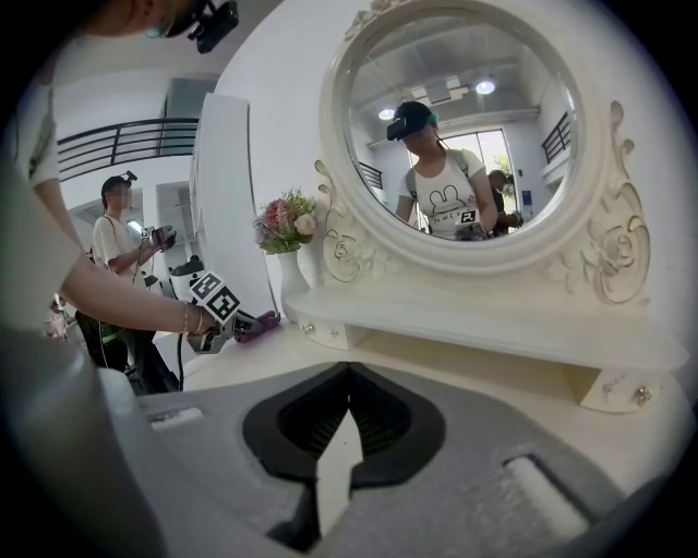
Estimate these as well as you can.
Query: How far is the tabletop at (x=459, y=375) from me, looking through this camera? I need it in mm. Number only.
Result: 203
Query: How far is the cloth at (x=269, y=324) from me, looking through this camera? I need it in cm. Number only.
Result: 42.8
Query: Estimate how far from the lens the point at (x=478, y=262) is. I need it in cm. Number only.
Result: 21.1
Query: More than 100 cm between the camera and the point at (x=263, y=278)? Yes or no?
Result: No
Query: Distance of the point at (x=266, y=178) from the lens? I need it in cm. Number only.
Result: 58.2
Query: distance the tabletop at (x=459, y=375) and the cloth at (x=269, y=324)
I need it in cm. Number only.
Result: 45.3
